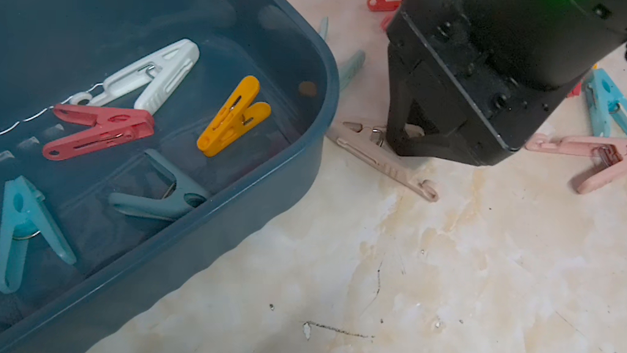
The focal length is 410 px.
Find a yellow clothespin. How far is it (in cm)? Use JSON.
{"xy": [239, 115], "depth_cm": 23.5}
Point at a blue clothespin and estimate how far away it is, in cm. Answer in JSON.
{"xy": [27, 219], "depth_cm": 20.4}
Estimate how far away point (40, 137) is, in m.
0.24
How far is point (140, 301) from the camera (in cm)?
18.3
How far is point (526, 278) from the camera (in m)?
0.22
